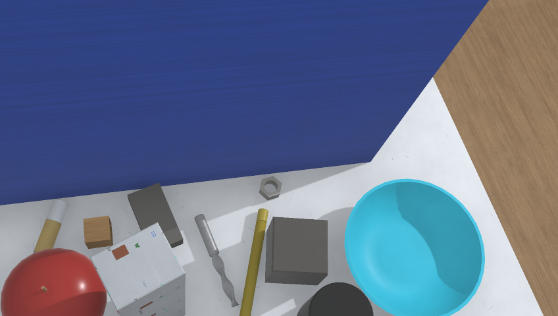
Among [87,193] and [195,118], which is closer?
[195,118]

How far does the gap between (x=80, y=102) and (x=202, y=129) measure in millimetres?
104

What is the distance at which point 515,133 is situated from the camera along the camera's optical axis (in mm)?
1706

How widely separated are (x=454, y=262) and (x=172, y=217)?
10.56 inches

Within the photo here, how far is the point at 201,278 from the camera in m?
0.563

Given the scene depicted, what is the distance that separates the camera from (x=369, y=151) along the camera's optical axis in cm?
60.2

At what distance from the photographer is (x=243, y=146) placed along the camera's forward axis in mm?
534

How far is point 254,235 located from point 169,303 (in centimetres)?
14.1

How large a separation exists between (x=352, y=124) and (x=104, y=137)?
204 mm

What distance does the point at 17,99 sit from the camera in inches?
15.60

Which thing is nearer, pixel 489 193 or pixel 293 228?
pixel 293 228

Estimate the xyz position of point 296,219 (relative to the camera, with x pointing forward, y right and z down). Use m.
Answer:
(0.546, 0.015, 0.054)

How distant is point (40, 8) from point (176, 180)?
11.18 inches

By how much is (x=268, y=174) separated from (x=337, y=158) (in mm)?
69

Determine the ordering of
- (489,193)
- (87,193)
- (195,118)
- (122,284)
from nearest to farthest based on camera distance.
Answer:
(122,284), (195,118), (87,193), (489,193)

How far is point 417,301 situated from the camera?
0.573 m

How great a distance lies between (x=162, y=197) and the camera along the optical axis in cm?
57.0

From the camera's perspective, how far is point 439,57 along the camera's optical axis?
445 millimetres

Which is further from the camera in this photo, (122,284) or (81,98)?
(81,98)

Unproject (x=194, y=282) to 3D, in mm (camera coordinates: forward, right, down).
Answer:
(561, -76, 112)

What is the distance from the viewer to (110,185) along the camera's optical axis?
564 millimetres

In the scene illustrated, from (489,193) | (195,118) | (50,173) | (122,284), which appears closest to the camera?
(122,284)

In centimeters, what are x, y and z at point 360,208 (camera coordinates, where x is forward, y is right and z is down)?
(58.3, 7.6, 4.7)
